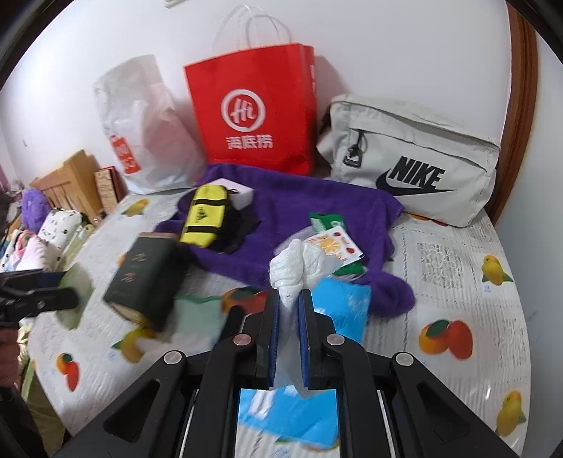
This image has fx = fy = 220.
- What distance separates point column 364, row 219 from the camera, in millimetres? Digits only.
= 342
- What's the depth to point column 235, row 120, in millimetres? Digits only.
= 386
- What depth does the camera see point column 298, row 398 at, in millimetres? Digits only.
= 132
- Which one's nearer, point column 251, row 344 or point column 153, row 346?
= point column 251, row 344
